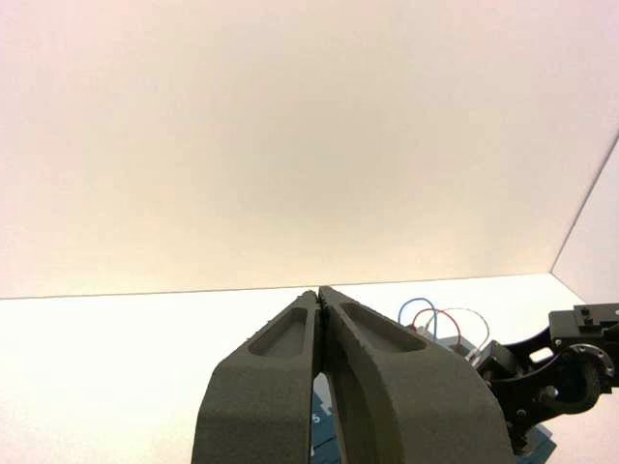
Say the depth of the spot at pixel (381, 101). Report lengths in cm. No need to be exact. I'd say 61cm.
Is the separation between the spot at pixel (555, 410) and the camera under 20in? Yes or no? Yes.
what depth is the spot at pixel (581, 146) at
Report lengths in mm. Estimated at 732mm.
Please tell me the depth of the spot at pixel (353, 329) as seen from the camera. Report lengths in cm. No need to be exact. It's 10cm away.
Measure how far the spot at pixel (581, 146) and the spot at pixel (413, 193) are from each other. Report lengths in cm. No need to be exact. Around 30cm, point to point.
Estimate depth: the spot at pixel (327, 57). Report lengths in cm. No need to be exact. Looks like 57cm.
